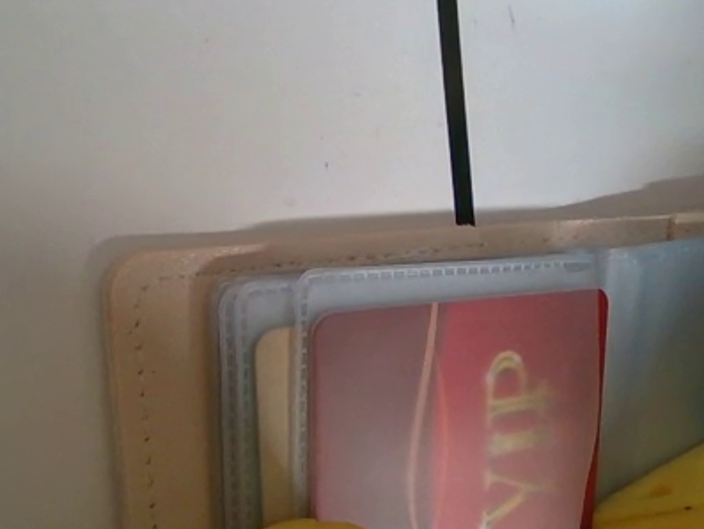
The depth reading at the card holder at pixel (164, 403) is 3.4 in.
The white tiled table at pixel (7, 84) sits 3.0 in from the camera.
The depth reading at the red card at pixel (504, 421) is 4.2 in.
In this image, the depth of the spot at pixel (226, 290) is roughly 3.4 in.
